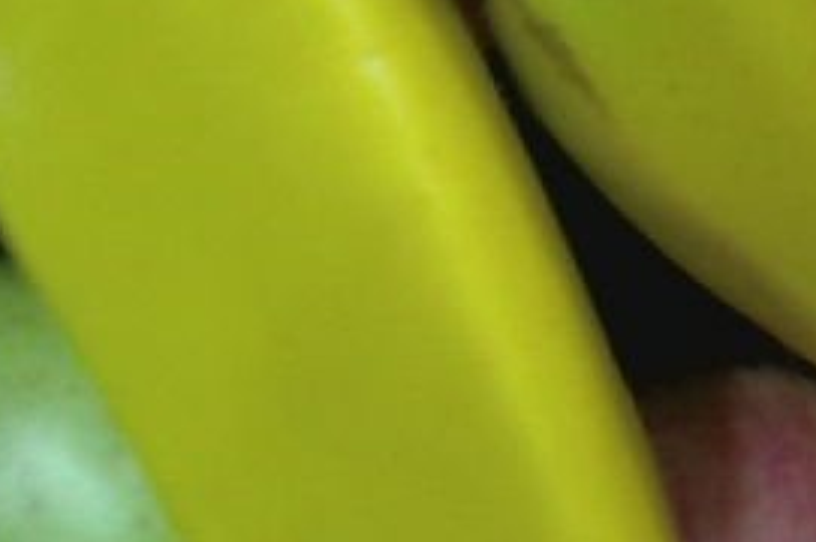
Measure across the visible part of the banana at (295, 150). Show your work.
Real size ~ 3.6 cm
Endpoints: (33, 284), (479, 57)
Apparent size = sqrt((479 - 33)**2 + (284 - 57)**2) = 500 px
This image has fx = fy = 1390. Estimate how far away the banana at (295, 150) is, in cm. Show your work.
Depth = focal length * real size / apparent size = 1390 * 3.6 / 500 = 10.0 cm
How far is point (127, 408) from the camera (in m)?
0.100
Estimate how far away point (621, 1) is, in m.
0.120
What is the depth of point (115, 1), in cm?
9.2
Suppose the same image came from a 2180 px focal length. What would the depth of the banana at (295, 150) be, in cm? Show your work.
Depth = focal length * real size / apparent size = 2180 * 3.6 / 500 = 15.7 cm
